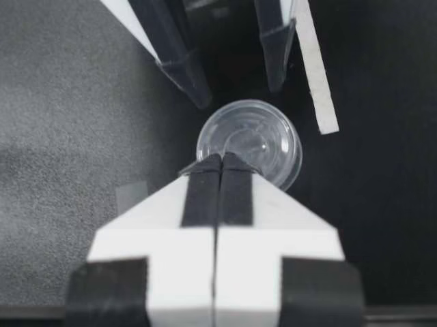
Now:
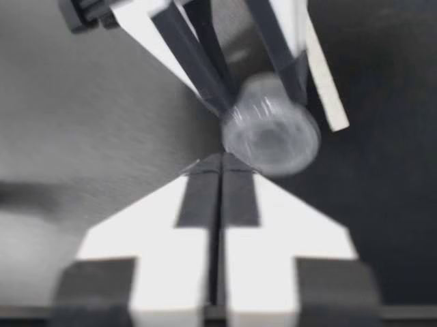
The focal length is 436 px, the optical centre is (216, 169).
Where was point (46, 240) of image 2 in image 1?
out of view
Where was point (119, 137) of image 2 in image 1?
[70, 109]
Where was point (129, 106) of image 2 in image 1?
[84, 74]
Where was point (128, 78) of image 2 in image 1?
[85, 38]
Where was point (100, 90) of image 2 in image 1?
[50, 48]
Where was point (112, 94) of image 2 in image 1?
[64, 56]
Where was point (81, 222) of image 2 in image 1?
[18, 205]
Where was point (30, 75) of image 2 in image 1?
out of view
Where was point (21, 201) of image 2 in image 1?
out of view
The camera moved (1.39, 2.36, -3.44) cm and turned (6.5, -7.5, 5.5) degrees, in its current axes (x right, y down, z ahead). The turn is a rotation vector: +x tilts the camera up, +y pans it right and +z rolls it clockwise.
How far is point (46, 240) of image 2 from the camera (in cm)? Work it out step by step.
Match in image 1: out of view, so can't triangulate
Depth by eye: about 30.8 cm
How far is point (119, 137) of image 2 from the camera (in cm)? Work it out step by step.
Match in image 1: (70, 109)
Lens distortion: small
Corrected for the turn = (70, 109) rotated by (-6.5, 7.5, -5.5) degrees = (129, 171)
Parallax in y = 171 - 137 = 34 px
Pixels from centre = 171 - 169 = 2 px
Depth = (focal length * move down - pixels from centre * move ahead) / parallax = (436 * 2.36 - 2 * (-3.44)) / 34 = (1028.96 - (-6.88)) / 34 = 1035.84 / 34 = 30.5 cm
